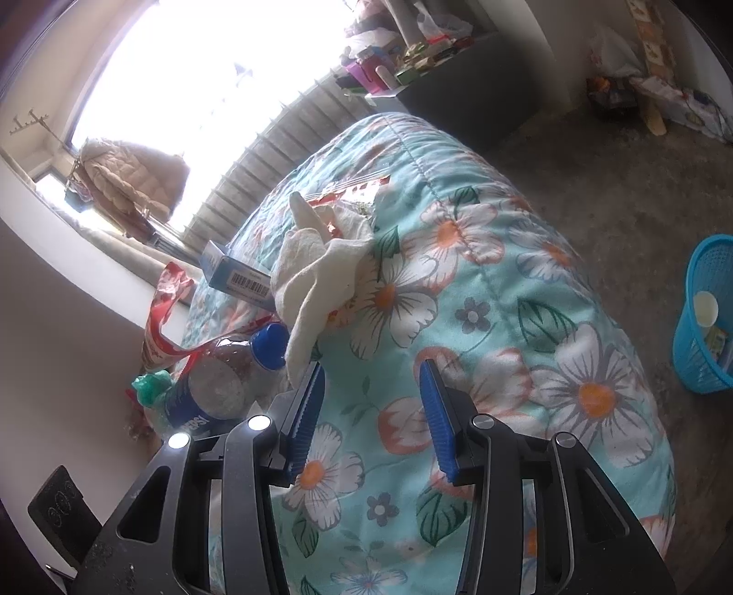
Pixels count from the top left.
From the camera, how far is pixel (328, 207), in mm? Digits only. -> 228
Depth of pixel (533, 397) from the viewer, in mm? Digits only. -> 98
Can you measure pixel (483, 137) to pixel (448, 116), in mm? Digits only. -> 182
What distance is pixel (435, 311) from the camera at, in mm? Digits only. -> 145
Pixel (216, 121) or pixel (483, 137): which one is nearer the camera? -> pixel (483, 137)
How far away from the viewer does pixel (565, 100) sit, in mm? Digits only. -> 743
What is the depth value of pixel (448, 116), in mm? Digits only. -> 814
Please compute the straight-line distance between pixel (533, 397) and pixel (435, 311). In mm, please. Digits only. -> 67
